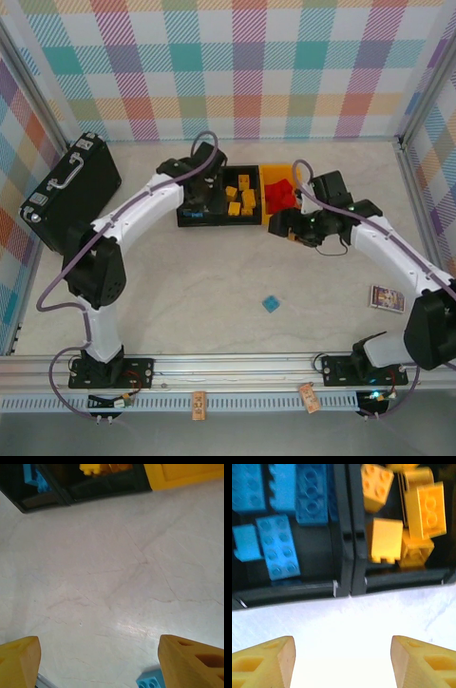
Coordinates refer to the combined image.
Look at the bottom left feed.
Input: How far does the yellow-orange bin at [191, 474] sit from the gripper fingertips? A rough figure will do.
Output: 16 centimetres
